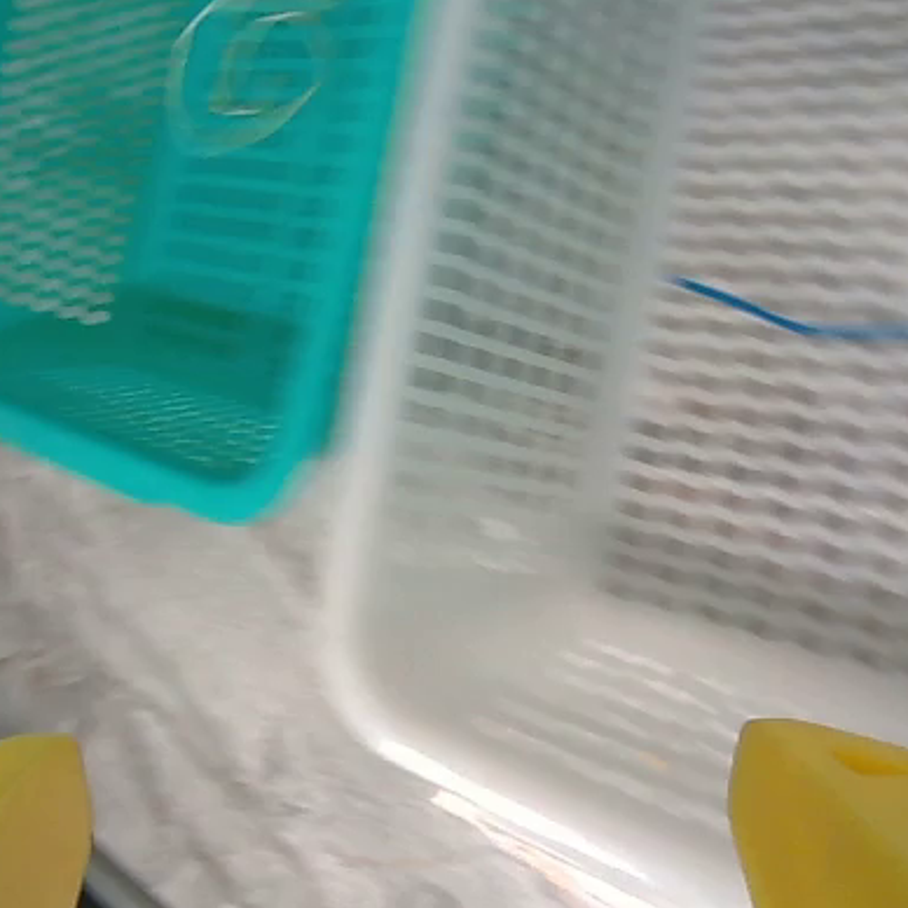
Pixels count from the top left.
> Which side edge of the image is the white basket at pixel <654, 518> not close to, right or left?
Left.
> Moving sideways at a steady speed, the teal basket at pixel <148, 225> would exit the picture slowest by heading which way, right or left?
Right.
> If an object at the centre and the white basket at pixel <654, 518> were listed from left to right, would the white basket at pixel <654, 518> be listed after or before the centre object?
After.
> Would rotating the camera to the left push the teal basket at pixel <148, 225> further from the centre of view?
No.
